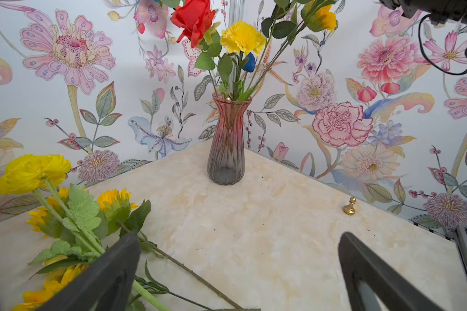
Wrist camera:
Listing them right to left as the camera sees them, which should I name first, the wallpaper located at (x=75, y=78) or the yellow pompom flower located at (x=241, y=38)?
the yellow pompom flower
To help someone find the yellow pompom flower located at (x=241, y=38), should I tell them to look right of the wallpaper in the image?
yes
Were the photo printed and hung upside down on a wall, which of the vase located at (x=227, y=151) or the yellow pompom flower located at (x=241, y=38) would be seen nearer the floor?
the yellow pompom flower
